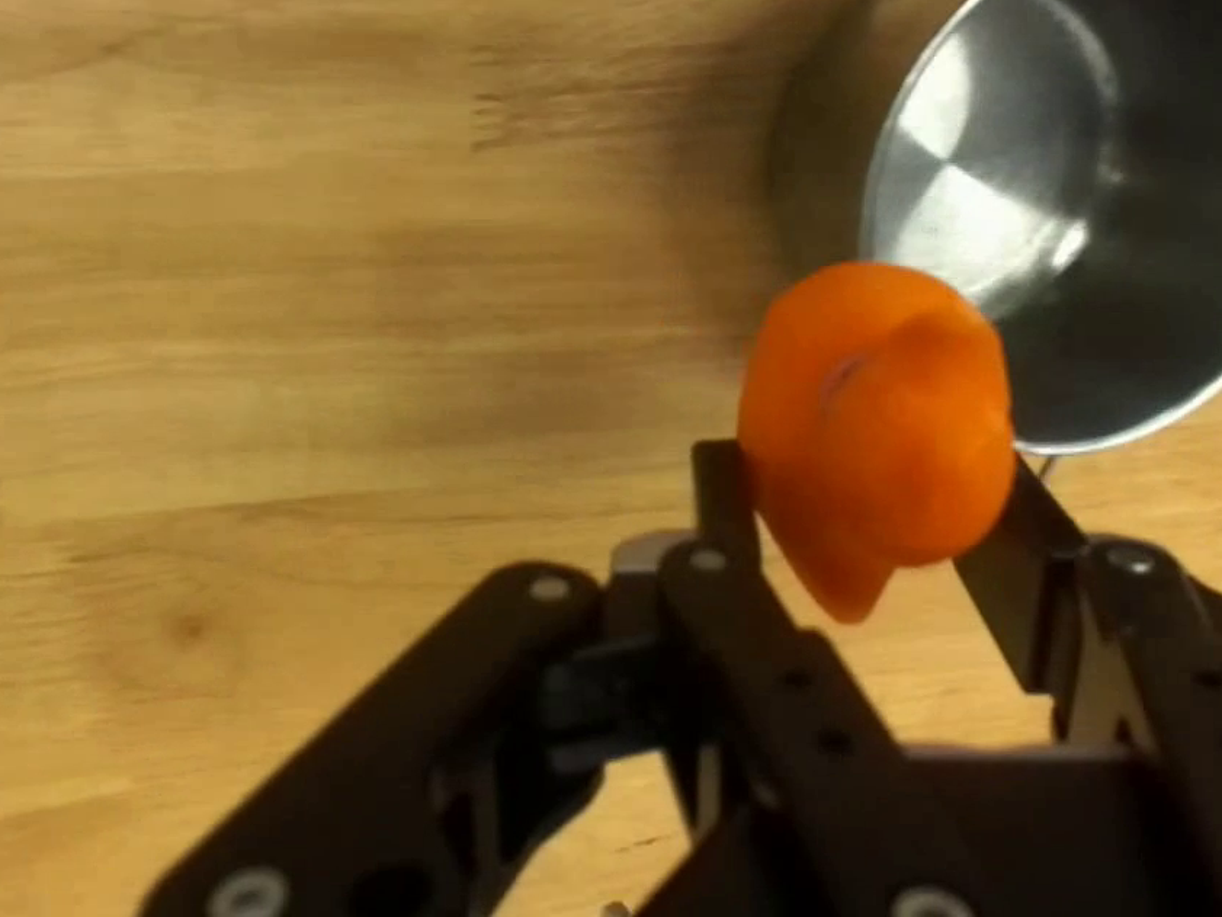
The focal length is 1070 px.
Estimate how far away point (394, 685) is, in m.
0.102
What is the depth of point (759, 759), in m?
0.087
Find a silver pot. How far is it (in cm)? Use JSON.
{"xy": [1058, 130], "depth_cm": 24.3}
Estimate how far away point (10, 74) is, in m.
0.212
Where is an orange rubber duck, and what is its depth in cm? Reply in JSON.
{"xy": [878, 449], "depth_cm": 13.6}
